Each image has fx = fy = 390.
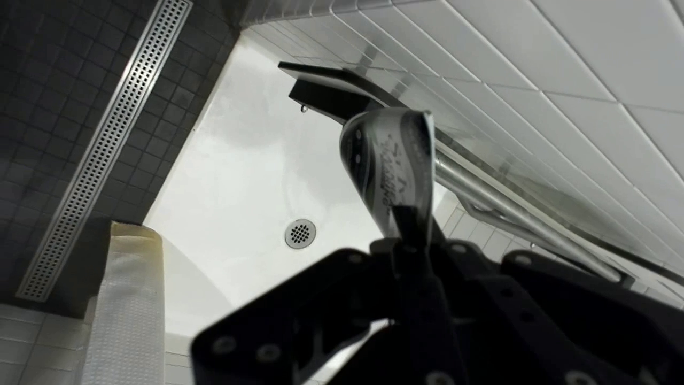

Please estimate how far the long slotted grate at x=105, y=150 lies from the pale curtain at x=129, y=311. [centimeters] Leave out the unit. 48.1
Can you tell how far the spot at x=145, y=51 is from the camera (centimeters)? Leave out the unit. 103.1
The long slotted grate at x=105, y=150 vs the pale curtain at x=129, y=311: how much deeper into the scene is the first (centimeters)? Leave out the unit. 25.1
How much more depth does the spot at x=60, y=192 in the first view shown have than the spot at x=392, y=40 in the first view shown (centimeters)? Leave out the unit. 58.5
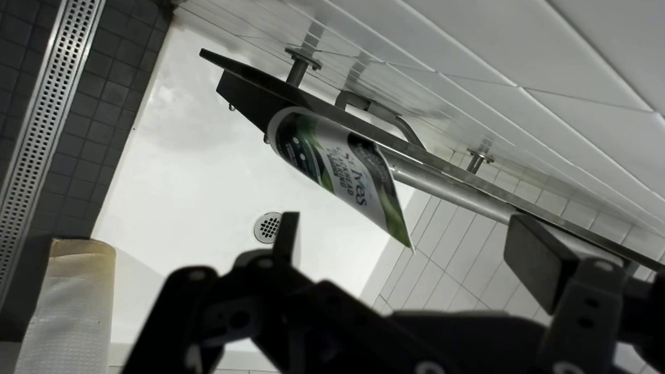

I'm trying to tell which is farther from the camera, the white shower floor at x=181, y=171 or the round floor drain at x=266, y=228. round floor drain
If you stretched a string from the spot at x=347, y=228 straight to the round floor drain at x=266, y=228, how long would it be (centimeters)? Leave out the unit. 31.7
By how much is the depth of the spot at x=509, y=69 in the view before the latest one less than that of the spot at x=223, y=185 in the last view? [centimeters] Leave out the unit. 80.6
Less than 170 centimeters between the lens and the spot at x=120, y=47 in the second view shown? Yes
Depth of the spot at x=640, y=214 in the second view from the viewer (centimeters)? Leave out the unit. 57.1
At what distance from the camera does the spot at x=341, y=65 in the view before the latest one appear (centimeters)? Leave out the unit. 81.5
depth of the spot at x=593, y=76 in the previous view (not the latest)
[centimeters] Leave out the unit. 28.3
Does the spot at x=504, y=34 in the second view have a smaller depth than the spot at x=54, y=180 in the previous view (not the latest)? Yes
